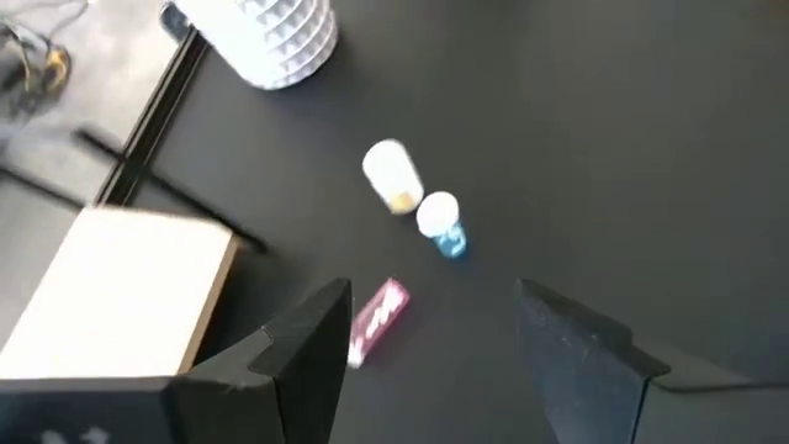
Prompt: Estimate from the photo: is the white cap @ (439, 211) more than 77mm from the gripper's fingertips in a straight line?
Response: Yes

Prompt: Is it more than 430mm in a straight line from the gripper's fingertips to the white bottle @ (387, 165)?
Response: No

